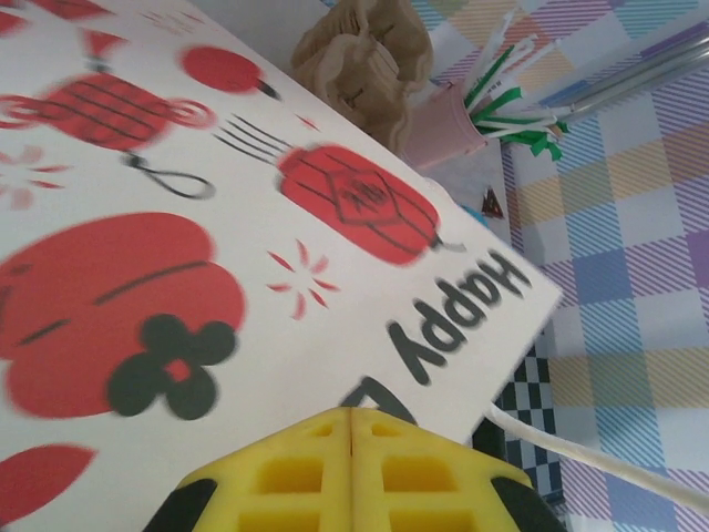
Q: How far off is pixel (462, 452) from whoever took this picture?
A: approximately 7.0 centimetres
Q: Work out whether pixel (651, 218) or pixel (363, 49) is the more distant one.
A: pixel (651, 218)
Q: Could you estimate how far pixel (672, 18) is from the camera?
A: approximately 66.3 centimetres
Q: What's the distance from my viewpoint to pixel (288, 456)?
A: approximately 7.0 centimetres
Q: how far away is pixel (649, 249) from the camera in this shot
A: approximately 71.5 centimetres
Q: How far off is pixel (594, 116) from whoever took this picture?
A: approximately 82.2 centimetres
